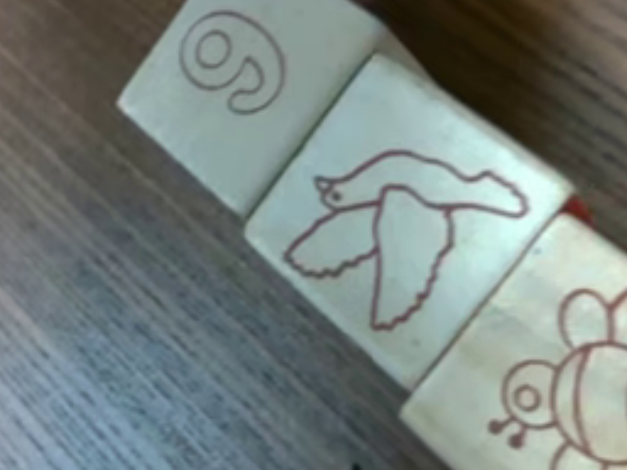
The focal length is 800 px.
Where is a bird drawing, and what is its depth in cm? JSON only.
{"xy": [385, 226], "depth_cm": 9.2}
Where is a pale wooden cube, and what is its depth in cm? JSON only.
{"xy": [598, 407], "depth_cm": 8.1}
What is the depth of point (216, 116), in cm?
10.3
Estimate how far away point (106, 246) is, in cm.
14.4
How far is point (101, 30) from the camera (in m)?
0.15
